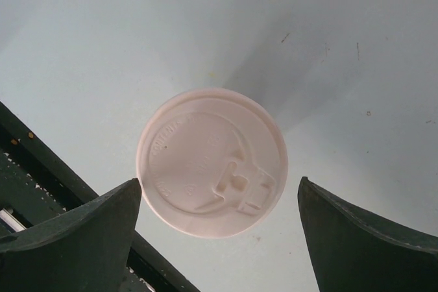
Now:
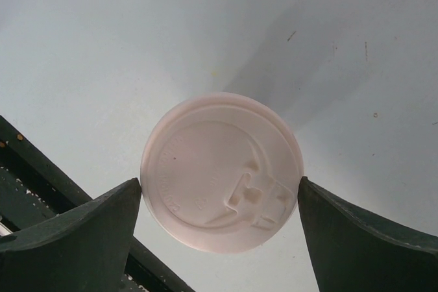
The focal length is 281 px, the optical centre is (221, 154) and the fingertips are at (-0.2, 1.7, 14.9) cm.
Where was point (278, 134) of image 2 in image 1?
[263, 126]
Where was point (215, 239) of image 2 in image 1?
[204, 224]
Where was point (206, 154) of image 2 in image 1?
[195, 144]
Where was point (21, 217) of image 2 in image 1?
[30, 210]
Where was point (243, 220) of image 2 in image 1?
[230, 206]
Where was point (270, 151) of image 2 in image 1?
[254, 141]
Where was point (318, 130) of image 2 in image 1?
[313, 127]
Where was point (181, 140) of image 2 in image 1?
[172, 130]
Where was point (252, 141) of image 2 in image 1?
[237, 132]
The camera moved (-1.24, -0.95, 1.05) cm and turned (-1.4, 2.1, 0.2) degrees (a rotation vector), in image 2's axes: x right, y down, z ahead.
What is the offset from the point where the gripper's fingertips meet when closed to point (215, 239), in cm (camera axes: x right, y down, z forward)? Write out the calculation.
Same point in image 1: (204, 224)
Lens distortion: small
Corrected for the turn = (204, 224) rotated by (1.4, -2.1, -0.2) degrees = (194, 217)
Shift in y = 217 − 239 = -22 px
Pixels from centre = 217 − 154 = 63 px
Depth = (focal length × move down − pixels from centre × move ahead) / shift = (281 × (-0.95) − 63 × 1.05) / (-22) = (-266.95 − 66.15) / (-22) = -333.1 / (-22) = 15.1 cm
Right of the camera = (x − centre x) × depth / focal length = (215 − 221) × 15.1 / 281 = -0.3 cm
Down from the camera = (y − centre y) × depth / focal length = (239 − 154) × 15.1 / 281 = 4.6 cm
From the fingertips = (right, down, depth) − fingertips = (-0.3, 4.6, 15.1) − (-0.2, 1.7, 14.9) = (-0.1, 2.9, 0.2) cm
Between the fingers? no
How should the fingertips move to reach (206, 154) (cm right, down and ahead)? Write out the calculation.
Same point in image 1: (195, 144)
Lens distortion: small
Corrected for the turn = (195, 144) rotated by (1.4, -2.1, -0.2) degrees = (184, 137)
Shift in x = 184 − 206 = -22 px
Pixels from centre = 184 − 221 = -37 px
Depth = (focal length × move right − pixels from centre × move ahead) / shift = (281 × (-1.24) − (-37) × 1.05) / (-22) = (-348.44 − (-38.85)) / (-22) = -309.59 / (-22) = 14.1 cm
Right of the camera = (x − centre x) × depth / focal length = (206 − 221) × 14.1 / 281 = -0.8 cm
Down from the camera = (y − centre y) × depth / focal length = (154 − 154) × 14.1 / 281 = 0.0 cm
From the fingertips = (right, down, depth) − fingertips = (-0.8, 0.0, 14.1) − (-0.2, 1.7, 14.9) = (-0.6, -1.7, -0.8) cm
Between the fingers? maybe
